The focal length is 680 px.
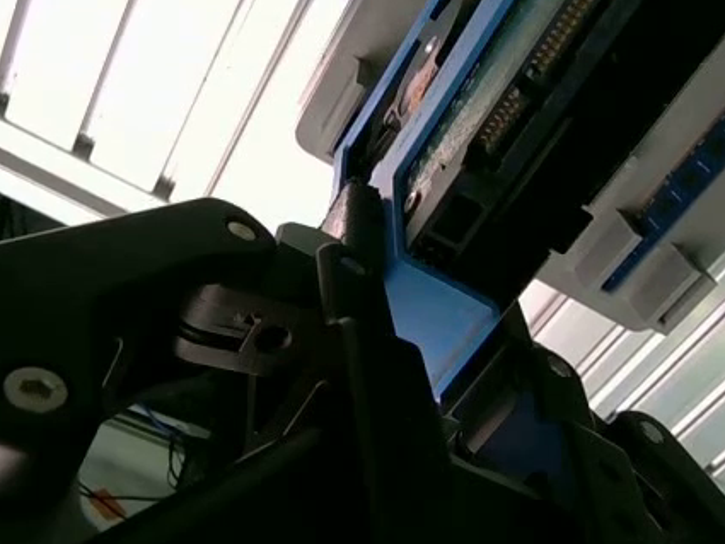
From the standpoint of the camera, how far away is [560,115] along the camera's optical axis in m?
0.114

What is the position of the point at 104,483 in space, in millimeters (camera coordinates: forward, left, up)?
(1340, 520, -427)

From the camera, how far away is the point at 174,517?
2.60 inches

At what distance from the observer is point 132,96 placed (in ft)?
0.988

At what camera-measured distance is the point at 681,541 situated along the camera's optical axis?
0.101 m

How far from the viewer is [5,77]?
29.8cm

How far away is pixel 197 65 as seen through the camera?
0.964 ft

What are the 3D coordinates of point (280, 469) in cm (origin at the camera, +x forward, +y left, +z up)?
(7.7, 0.9, -2.3)

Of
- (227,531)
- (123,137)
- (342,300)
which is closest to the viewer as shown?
(227,531)

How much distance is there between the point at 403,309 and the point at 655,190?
21.9 centimetres

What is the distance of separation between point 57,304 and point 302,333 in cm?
4.0

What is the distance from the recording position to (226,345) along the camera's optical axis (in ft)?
0.353

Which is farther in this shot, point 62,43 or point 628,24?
point 62,43

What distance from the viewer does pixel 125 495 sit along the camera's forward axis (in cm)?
135.7

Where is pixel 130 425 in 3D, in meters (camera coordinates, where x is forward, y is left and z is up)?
(1.240, 0.430, -0.285)

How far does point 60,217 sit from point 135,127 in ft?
0.202

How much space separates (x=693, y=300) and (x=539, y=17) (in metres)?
0.239

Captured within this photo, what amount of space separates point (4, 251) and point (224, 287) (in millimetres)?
31

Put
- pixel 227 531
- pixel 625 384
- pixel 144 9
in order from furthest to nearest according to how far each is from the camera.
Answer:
1. pixel 625 384
2. pixel 144 9
3. pixel 227 531

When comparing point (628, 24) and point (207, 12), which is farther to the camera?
point (207, 12)

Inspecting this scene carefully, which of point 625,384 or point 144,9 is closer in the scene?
point 144,9

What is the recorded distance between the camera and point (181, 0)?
0.923ft
